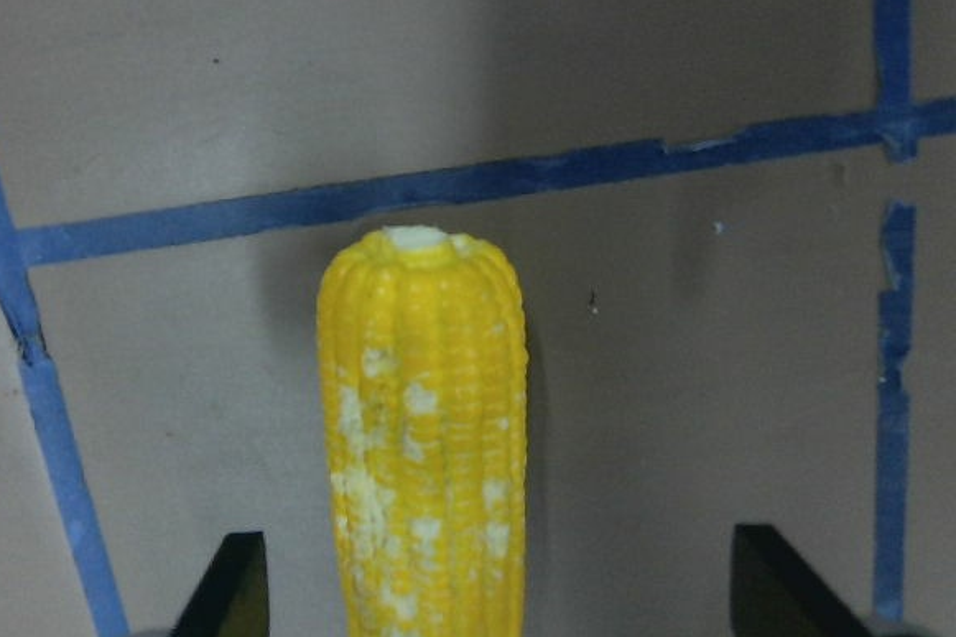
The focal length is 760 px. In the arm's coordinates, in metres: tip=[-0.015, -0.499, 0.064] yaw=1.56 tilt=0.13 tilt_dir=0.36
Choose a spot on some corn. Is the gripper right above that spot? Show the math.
Corn: at (423, 358)
Where the gripper would land: (486, 516)
Gap right in the picture: about -0.013 m
Gap up in the picture: about 0.039 m
Picture right, in the arm's axes = (cos(yaw), sin(yaw)) = (cos(1.56), sin(1.56)) = (0.011, 1.000)
Picture up, in the arm's axes = (-sin(yaw), cos(yaw)) = (-1.000, 0.011)
Move = gap right * picture right + gap up * picture up = -0.013 * (0.011, 1.000) + 0.039 * (-1.000, 0.011) = (-0.039, -0.013) m
New position = tip + move = (-0.015, -0.499) + (-0.039, -0.013) = (-0.054, -0.512) m
Length of the move = sqrt((-0.039)^2 + (-0.013)^2) = 0.041 m
Lined up (within 0.02 m)? 0.041 >= 0.02, so no
